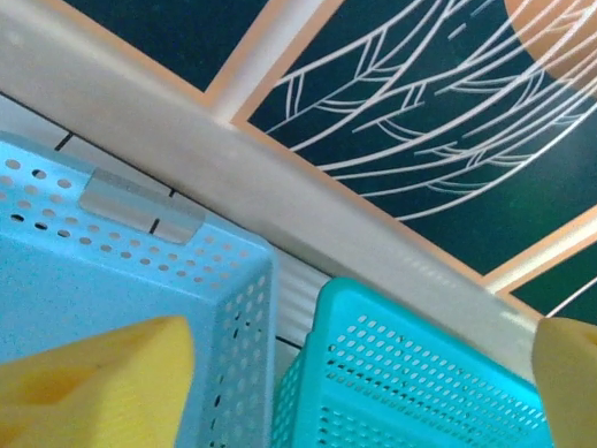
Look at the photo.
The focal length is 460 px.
the light blue basket @ column 74, row 274 offset from gripper (L/R): Left 20.5 centimetres.
forward end effector travel left to the light blue basket @ column 74, row 274: 19.0 centimetres.
